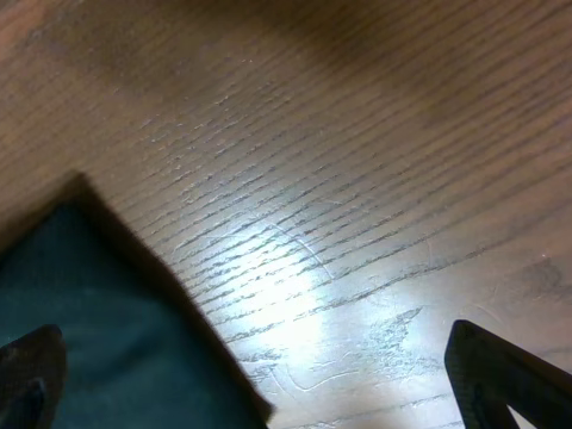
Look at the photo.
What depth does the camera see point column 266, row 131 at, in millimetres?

~157 millimetres.

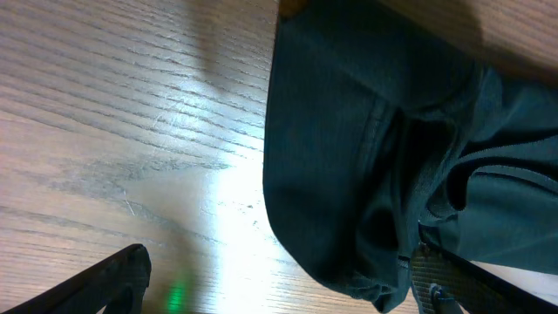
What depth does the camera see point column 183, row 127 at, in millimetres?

~163 millimetres.

